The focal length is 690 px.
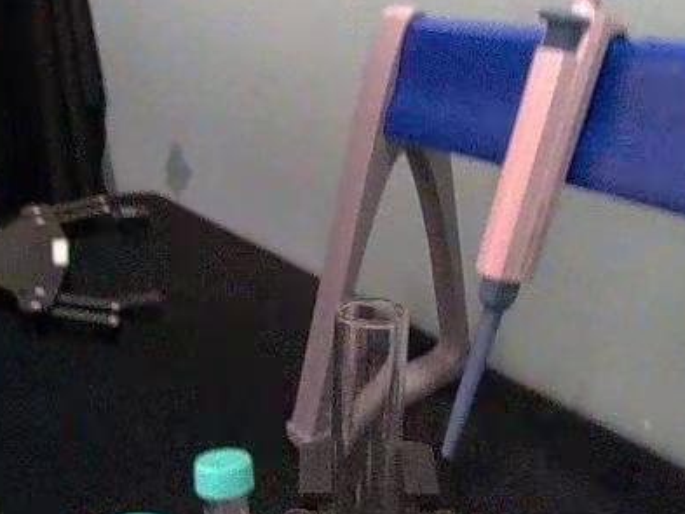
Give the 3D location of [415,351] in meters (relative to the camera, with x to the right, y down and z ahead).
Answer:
(0.059, 0.076, 0.557)

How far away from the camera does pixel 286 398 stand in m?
0.50

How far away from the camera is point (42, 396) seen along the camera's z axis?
1.631ft

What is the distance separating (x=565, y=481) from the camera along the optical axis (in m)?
0.42

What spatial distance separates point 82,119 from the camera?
38.61 inches

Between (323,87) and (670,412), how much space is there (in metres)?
0.38

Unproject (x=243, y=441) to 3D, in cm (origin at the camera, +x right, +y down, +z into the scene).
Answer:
(-6.6, 12.2, 45.4)

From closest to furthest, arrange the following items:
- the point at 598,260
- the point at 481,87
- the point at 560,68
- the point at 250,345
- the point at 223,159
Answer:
the point at 560,68 → the point at 481,87 → the point at 598,260 → the point at 250,345 → the point at 223,159

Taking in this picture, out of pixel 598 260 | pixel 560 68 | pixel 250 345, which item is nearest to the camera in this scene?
pixel 560 68

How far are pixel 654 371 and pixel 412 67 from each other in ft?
0.81

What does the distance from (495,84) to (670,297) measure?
0.604 ft

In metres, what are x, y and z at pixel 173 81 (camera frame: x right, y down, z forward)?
(-0.203, -0.212, 0.818)

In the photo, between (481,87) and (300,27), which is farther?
(300,27)

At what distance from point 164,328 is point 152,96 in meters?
0.39

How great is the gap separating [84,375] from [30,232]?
0.16m

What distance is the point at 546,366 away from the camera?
0.50 m

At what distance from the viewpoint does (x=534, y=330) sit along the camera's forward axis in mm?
501

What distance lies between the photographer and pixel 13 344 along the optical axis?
0.56m

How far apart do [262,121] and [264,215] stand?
10.4 centimetres

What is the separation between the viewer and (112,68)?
93.6 cm

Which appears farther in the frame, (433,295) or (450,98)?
(433,295)

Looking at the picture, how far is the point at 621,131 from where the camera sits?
29.0 cm
